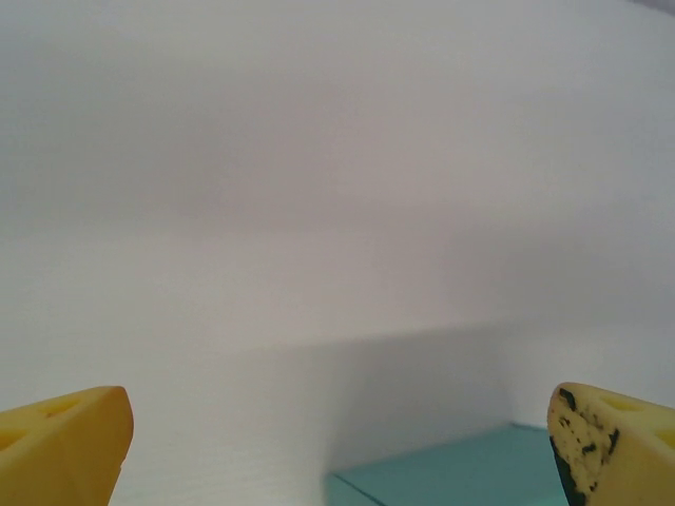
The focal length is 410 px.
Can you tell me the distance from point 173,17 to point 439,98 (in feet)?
0.688

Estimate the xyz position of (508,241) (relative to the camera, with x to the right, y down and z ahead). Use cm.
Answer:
(14.3, -0.9, 33.7)

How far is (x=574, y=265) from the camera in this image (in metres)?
0.359

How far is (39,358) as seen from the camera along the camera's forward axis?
205 millimetres

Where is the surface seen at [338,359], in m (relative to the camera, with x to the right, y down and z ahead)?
(0.003, 0.068, 0.262)

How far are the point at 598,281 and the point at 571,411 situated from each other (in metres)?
0.336

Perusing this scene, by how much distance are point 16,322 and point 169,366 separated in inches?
3.03

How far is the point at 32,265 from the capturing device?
213 mm

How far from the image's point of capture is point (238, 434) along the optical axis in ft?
0.757

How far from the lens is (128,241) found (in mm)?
232

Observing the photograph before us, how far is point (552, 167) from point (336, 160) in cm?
21.6

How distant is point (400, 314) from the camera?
0.285m

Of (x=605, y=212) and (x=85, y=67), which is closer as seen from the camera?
(x=85, y=67)

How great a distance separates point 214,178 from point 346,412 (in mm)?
167

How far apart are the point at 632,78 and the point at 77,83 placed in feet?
1.783

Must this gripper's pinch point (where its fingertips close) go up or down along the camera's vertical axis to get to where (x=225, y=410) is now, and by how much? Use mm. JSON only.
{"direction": "down", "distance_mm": 54}

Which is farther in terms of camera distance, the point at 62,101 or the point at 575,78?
the point at 575,78

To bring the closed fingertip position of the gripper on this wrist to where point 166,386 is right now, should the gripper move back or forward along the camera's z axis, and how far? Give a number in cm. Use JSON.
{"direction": "forward", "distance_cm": 13.0}

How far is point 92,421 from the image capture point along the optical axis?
8.3 centimetres

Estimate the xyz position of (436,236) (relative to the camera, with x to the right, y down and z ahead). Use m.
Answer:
(0.077, -0.012, 0.311)

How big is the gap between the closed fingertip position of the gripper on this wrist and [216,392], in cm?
16.0

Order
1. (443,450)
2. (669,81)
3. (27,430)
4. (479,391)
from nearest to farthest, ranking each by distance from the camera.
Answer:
(27,430) < (443,450) < (479,391) < (669,81)

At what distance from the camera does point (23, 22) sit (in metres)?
0.238

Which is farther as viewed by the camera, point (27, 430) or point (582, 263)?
point (582, 263)

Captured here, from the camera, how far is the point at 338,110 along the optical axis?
304 mm

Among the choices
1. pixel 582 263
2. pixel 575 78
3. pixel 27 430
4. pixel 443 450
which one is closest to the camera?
pixel 27 430

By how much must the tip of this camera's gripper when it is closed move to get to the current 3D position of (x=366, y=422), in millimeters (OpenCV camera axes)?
(19, 72, 166)
